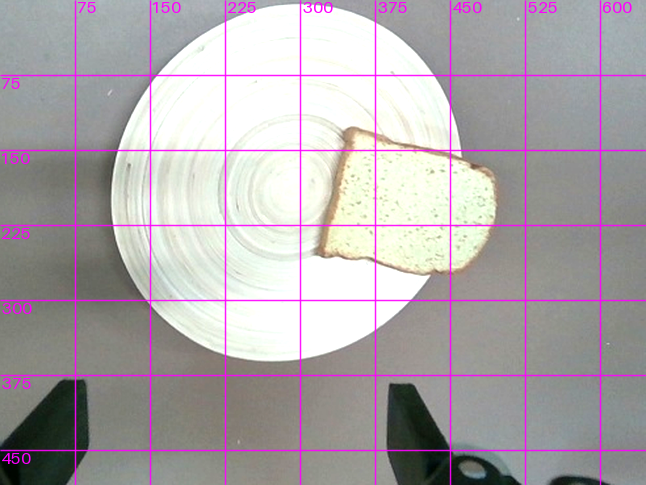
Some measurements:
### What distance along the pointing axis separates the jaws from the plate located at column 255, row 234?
286 mm

